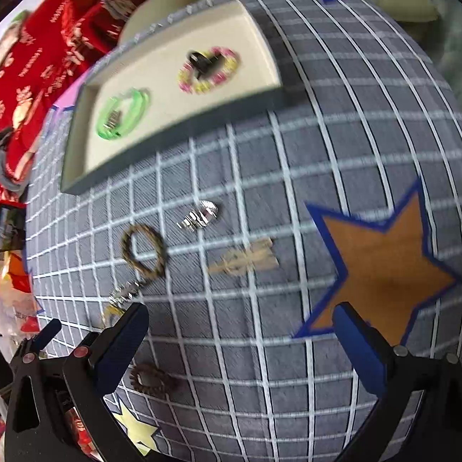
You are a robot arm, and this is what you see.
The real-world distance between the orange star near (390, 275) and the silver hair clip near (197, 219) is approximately 16.2 cm.
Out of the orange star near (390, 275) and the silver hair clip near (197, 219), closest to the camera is the orange star.
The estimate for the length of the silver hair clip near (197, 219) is 3.0 cm.
